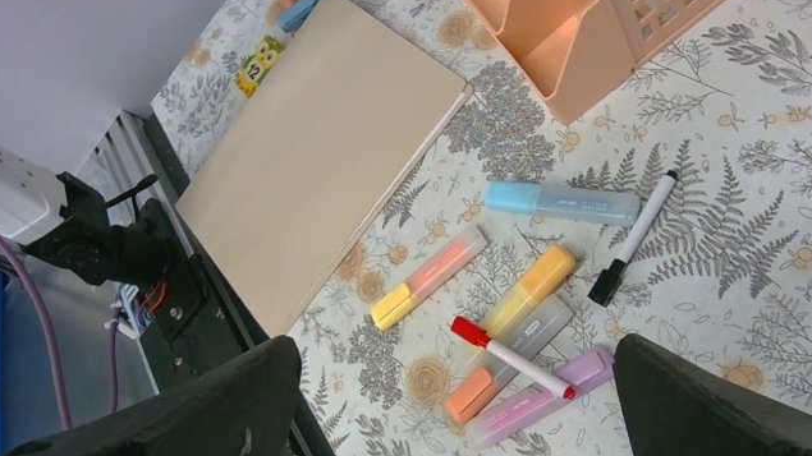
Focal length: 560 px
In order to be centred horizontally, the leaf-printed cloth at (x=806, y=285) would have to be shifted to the left.
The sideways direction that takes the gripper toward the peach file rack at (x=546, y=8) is right.
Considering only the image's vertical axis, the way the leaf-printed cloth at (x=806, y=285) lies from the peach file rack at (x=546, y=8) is down.
